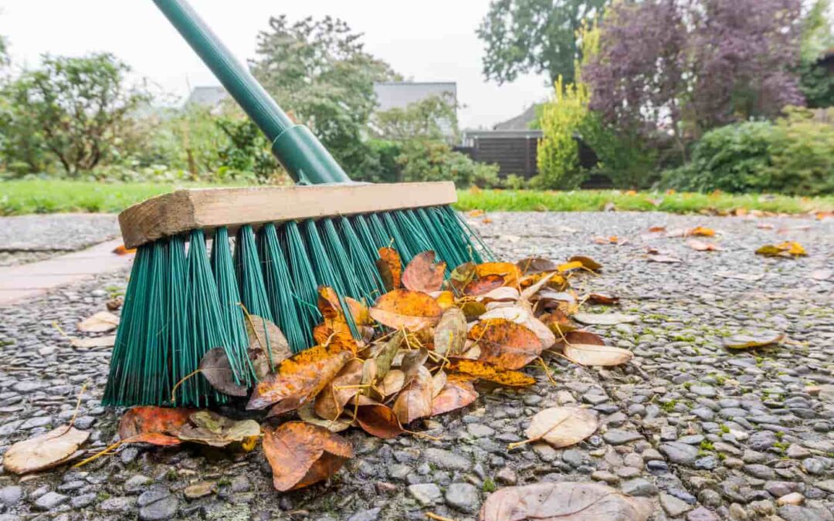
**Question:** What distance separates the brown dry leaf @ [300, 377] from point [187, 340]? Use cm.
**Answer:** approx. 7.9 cm

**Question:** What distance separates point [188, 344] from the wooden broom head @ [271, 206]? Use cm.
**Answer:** approx. 12.9 cm

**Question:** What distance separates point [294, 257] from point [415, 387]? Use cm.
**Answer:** approx. 15.8 cm

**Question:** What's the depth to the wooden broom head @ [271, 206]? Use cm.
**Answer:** approx. 49.1 cm

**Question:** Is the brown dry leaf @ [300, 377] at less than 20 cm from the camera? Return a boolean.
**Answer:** false

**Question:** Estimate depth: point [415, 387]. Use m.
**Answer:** approx. 0.402 m

